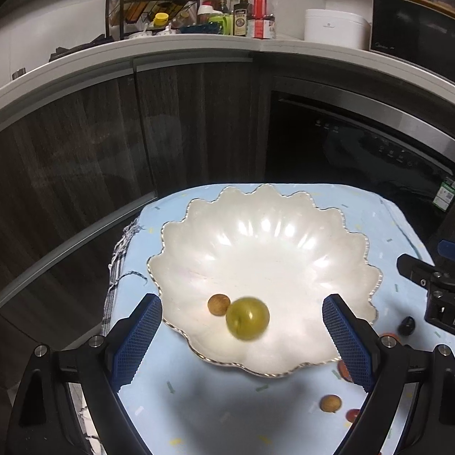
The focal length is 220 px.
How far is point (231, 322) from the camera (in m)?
0.226
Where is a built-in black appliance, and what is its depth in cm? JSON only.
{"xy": [327, 134], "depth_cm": 52.8}
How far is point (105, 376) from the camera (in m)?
0.051
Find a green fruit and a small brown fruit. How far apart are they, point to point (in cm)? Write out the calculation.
Green fruit: at (247, 315), depth ≈ 22.1 cm
Small brown fruit: at (219, 302), depth ≈ 25.4 cm
Gap across the image ≈ 3.3 cm
Depth gap = 25.4 − 22.1 = 3.3 cm
Total distance = √(gap across the image² + depth gap²) = √(3.3² + 3.3²) = 4.7 cm
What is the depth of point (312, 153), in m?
0.602
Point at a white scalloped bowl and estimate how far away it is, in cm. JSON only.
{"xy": [265, 245], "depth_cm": 34.8}
